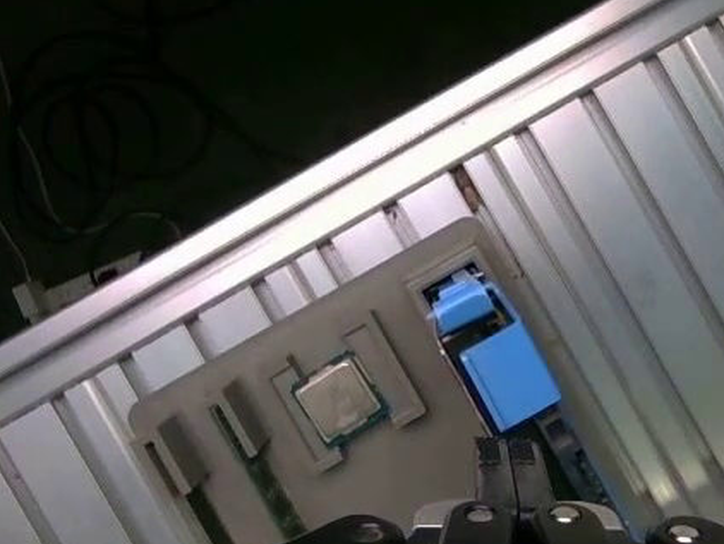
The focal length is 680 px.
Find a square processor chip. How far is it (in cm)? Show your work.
Position in the image: (337, 397)
Opposite edges: (320, 369), (359, 431)
Apparent size = √((359 − 320)² + (431 − 369)²) = 73 px
Actual size ≈ 3.7 cm
Depth = focal length × actual size ÷ apparent size = 680 × 3.7 ÷ 73 = 34.5 cm
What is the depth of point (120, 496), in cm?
35.0
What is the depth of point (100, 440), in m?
0.350
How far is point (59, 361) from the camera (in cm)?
35.0
